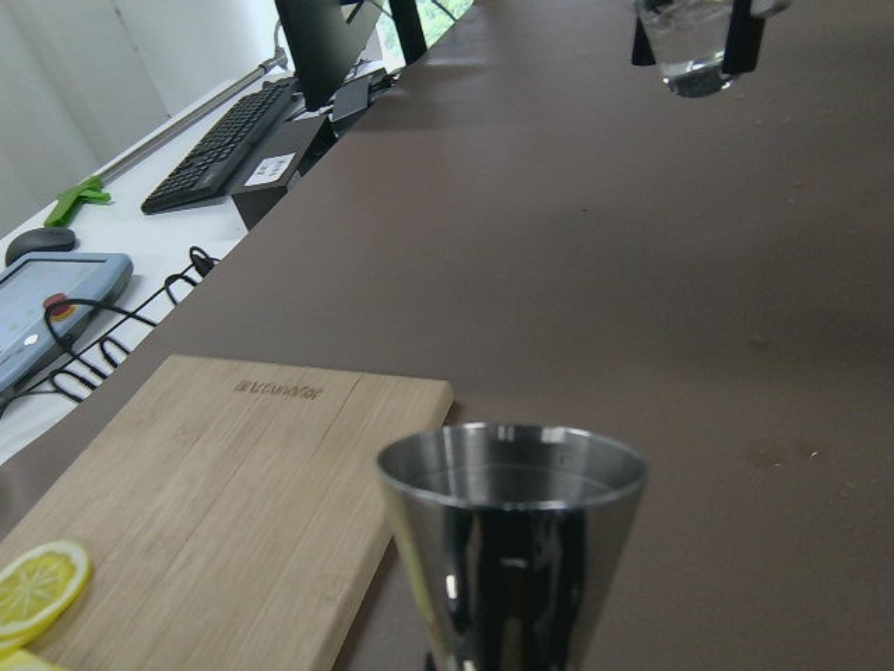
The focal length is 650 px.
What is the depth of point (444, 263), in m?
0.548
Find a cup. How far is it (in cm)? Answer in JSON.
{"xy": [510, 516], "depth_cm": 10.0}
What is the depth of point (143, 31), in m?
2.052
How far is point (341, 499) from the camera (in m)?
0.359
